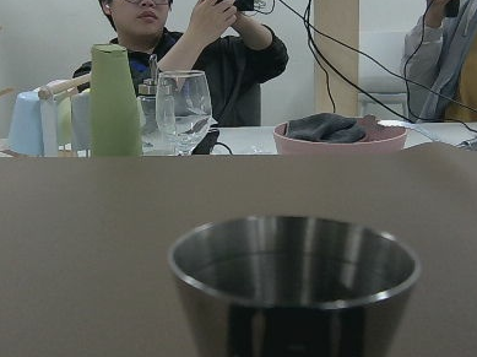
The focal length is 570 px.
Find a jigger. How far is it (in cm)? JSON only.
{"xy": [301, 329], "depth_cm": 14.4}
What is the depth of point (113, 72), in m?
0.736
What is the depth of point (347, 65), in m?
1.226
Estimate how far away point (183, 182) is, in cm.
58.6
